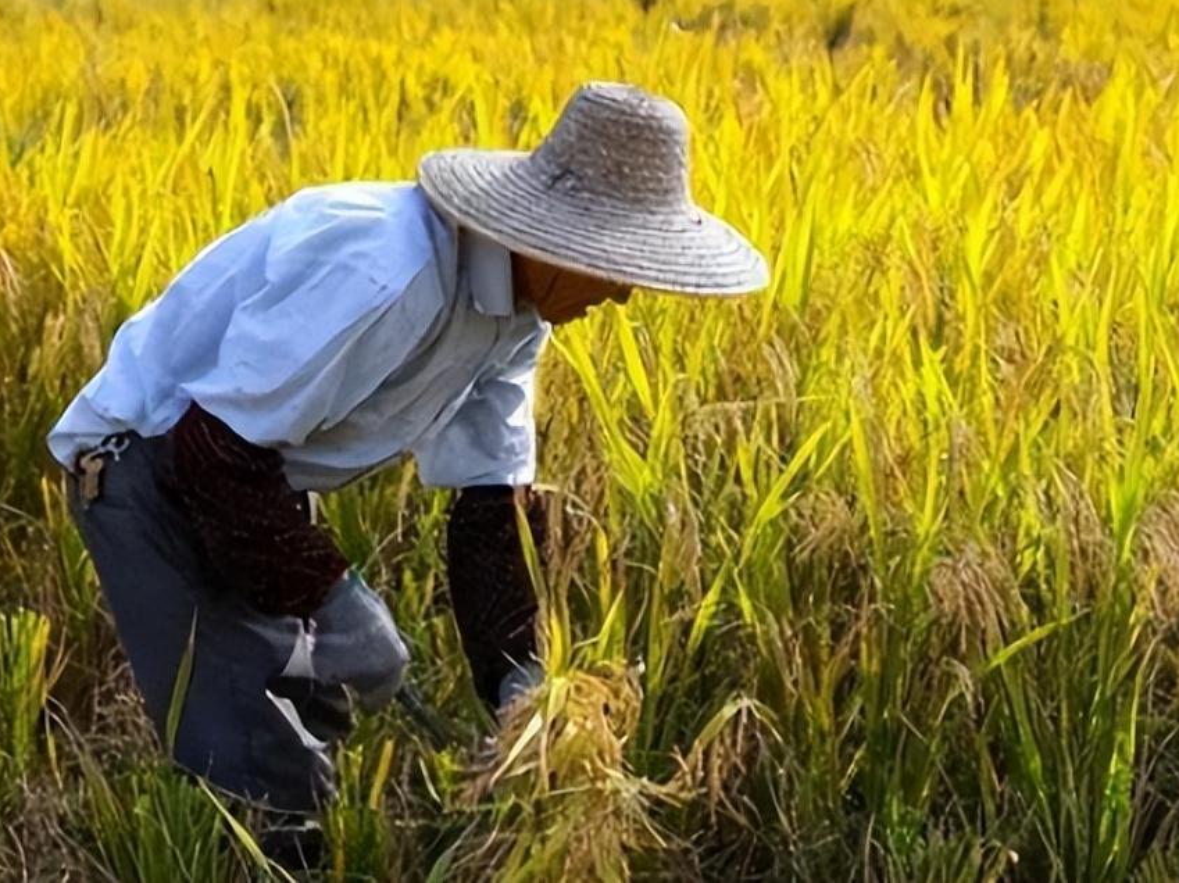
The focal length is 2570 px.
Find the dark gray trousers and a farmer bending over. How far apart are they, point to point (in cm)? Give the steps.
Dark gray trousers: pixel (229, 644), depth ~ 349.6 cm
Farmer bending over: pixel (349, 404), depth ~ 332.9 cm
Difference across the image ~ 37.5 cm
Depth difference = 349.6 - 332.9 = 16.7 cm
Straight-line distance = sqrt(difference across the image**2 + depth difference**2) = sqrt(37.5**2 + 16.7**2) = 41.1 cm
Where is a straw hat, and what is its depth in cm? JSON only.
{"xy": [599, 199], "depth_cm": 323.3}
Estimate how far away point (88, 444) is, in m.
3.494
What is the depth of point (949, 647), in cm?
341.4
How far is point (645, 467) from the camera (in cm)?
361.9
